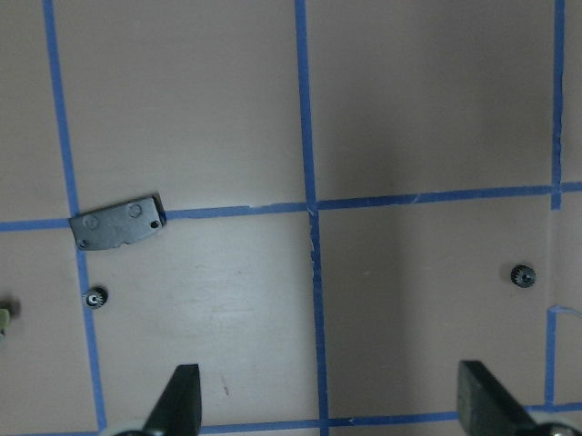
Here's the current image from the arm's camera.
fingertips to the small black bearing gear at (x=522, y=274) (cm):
29.3
